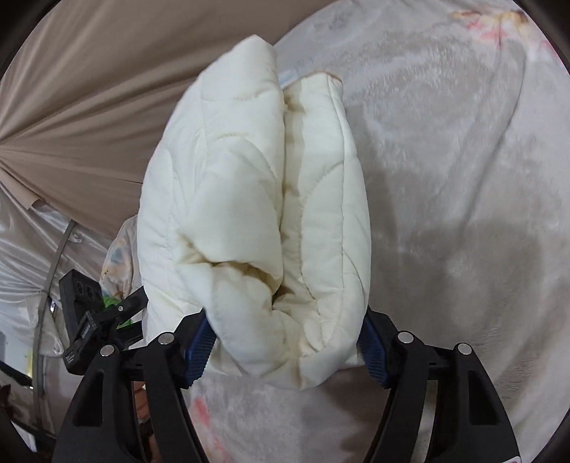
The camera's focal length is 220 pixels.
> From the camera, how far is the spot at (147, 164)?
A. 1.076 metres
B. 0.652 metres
B.
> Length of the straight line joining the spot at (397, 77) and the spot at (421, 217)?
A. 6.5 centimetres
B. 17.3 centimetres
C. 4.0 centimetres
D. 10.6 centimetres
B.
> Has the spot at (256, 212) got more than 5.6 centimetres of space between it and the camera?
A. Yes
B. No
A.
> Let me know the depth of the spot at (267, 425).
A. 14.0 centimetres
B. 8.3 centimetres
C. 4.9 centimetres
A.
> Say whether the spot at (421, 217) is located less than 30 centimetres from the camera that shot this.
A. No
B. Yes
B.
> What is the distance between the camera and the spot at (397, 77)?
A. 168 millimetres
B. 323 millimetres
A.
